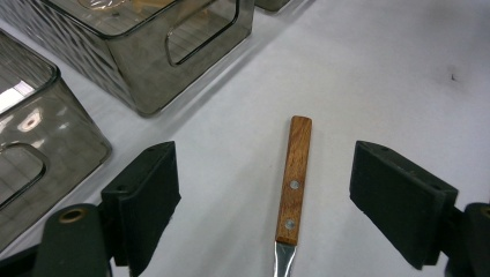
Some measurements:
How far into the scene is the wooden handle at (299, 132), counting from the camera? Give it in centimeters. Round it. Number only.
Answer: 19
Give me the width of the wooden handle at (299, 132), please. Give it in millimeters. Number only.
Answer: 14
